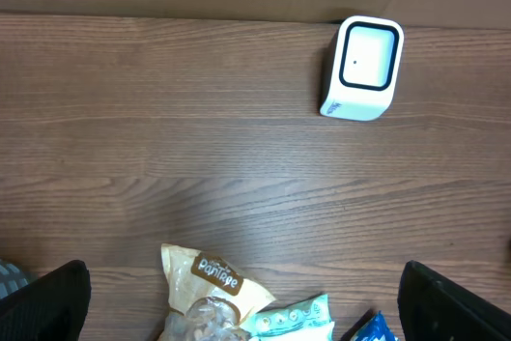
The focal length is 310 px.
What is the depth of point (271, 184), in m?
0.460
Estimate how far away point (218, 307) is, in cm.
38.2
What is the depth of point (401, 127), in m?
0.484
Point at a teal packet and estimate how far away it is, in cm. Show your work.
Position in the image: (306, 315)
Opposite edges: (240, 326), (329, 310)
Apparent span = √((329 − 240)² + (326 − 310)²) = 90 px
Actual span ≈ 11.8 cm
Depth = focal length × actual span ÷ apparent span = 310 × 11.8 ÷ 90 = 40.6 cm
